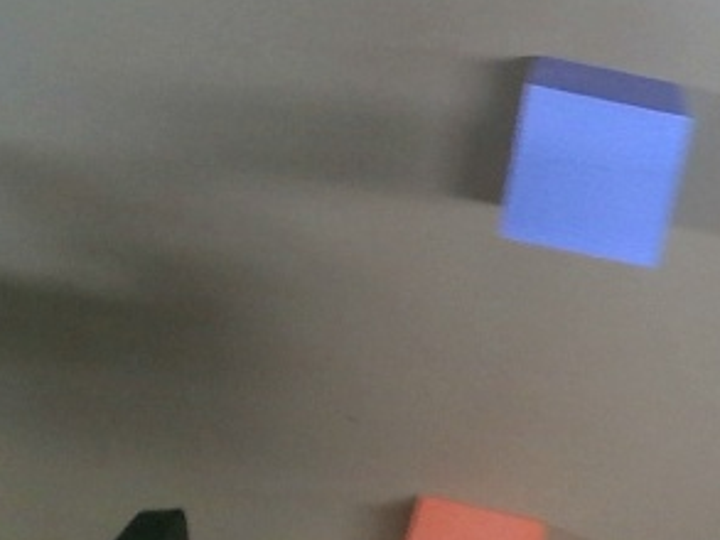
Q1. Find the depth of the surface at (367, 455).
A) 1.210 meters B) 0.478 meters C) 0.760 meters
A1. B

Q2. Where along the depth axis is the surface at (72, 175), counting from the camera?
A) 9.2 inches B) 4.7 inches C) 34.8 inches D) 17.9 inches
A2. D

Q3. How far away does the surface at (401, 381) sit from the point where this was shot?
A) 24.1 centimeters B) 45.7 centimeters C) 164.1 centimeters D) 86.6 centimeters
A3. B

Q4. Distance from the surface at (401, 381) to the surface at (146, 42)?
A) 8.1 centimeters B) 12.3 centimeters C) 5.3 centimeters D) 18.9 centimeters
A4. D

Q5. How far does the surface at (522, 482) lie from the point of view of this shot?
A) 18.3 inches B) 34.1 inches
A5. A

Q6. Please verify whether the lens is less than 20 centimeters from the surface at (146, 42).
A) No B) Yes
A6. A

